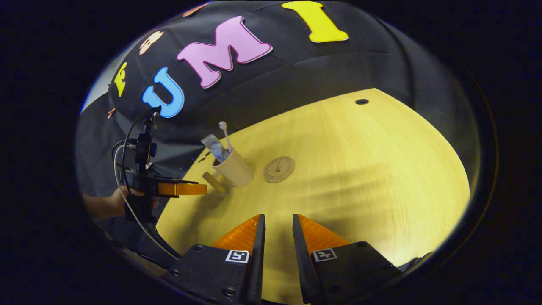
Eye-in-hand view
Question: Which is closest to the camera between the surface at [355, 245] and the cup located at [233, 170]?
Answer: surface at [355, 245]

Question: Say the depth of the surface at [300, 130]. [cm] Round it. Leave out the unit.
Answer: 44

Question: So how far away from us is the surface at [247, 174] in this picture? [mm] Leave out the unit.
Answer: 356

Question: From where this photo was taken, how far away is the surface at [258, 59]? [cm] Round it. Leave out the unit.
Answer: 40

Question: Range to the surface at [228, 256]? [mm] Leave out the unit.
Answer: 62

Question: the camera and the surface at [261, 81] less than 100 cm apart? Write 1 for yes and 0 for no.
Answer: 1

